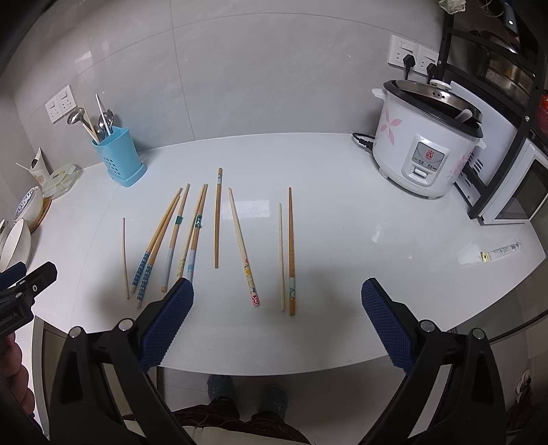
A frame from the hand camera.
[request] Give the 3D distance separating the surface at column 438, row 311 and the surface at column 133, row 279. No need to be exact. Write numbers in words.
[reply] Fifty-one centimetres.
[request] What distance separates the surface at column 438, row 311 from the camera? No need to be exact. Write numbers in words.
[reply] Twenty-five centimetres.
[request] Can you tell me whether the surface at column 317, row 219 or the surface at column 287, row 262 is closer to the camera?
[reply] The surface at column 287, row 262.
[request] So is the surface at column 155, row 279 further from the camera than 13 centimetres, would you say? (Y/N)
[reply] Y.
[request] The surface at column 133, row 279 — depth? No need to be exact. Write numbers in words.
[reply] Twenty-nine centimetres.
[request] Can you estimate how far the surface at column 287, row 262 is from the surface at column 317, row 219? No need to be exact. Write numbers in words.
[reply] Ten centimetres.
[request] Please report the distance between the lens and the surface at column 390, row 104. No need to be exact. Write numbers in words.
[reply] Thirty-three centimetres.
